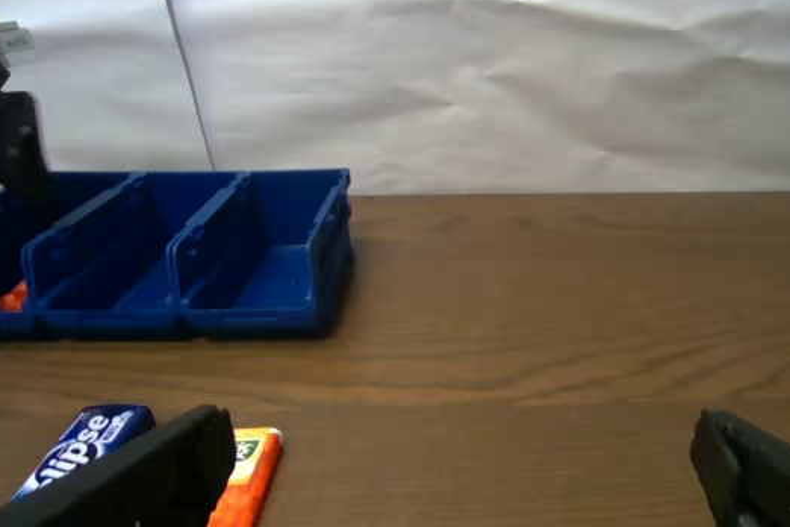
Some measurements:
From the current fingertip position, the blue pack at (109,423) is reached by moving 20.5 centimeters to the left, 13.9 centimeters down and 12.3 centimeters forward.
